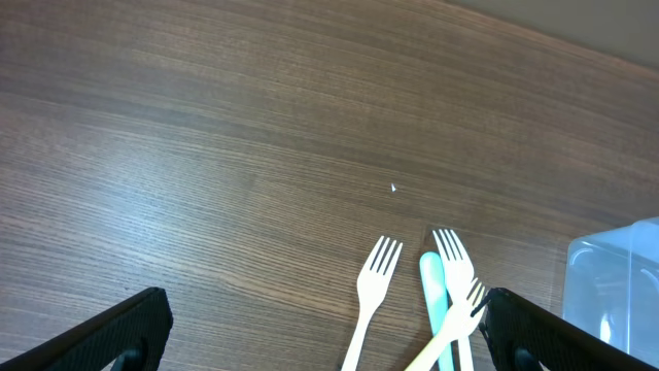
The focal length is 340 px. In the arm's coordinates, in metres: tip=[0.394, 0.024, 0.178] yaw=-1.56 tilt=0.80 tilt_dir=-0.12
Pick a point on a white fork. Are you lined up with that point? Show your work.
White fork: pixel (376, 273)
Spot straight below the gripper: (295, 302)
Error right in the picture ≈ 0.068 m
Error up in the picture ≈ 0.024 m
Picture right, in the arm's axes = (cos(yaw), sin(yaw)) = (cos(-1.56), sin(-1.56)) = (0.011, -1.000)
Picture up, in the arm's axes = (-sin(yaw), cos(yaw)) = (1.000, 0.011)
Move = error right · picture right + error up · picture up = 0.068 · (0.011, -1.000) + 0.024 · (1.000, 0.011) = (0.025, -0.068) m
New position = tip + move = (0.394, 0.024) + (0.025, -0.068) = (0.419, -0.044) m
Distance to move = √(0.025² + (-0.068)²) = 0.072 m
Lined up (within 0.02 m)? 0.072 ≥ 0.02, so no
